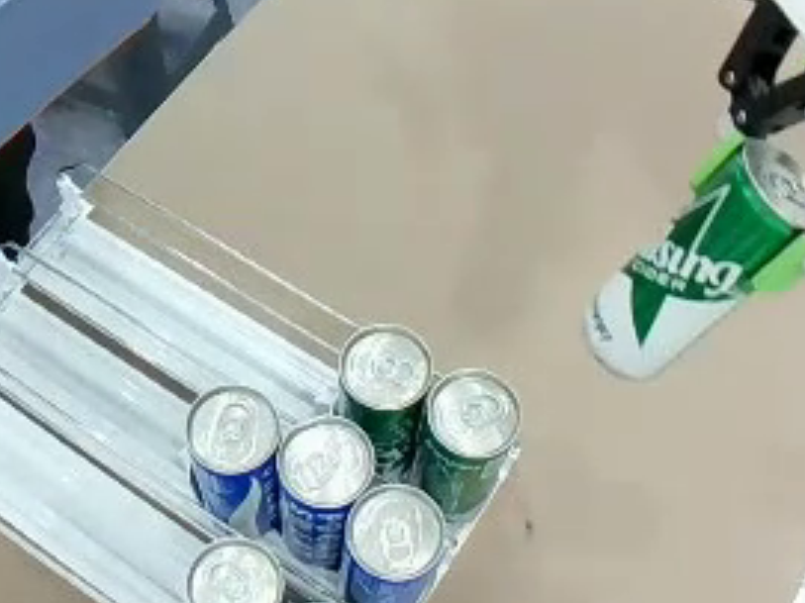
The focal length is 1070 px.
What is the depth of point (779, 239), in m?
0.430
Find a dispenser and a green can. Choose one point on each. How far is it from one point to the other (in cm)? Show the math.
Dispenser: pixel (37, 423), depth ≈ 70.8 cm
Green can: pixel (693, 262), depth ≈ 46.2 cm
Gap in the image plane ≈ 36.9 cm
Depth gap = 70.8 - 46.2 = 24.6 cm
Distance = √(gap in the image plane² + depth gap²) = √(36.9² + 24.6²) = 44.3 cm
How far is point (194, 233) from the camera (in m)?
0.780
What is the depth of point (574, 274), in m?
0.771
